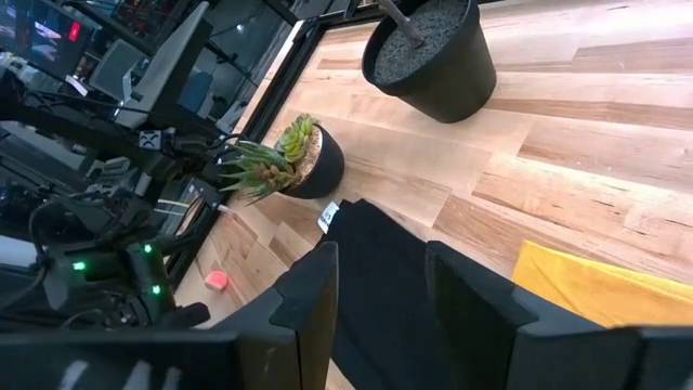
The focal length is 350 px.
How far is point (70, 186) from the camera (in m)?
0.458
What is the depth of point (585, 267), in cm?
23.5
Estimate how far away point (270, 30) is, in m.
3.524
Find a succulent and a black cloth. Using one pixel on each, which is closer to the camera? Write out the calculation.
Succulent: at (292, 145), depth ≈ 44.8 cm
Black cloth: at (388, 355), depth ≈ 30.4 cm
Depths: 30.4 < 44.8
Answer: black cloth
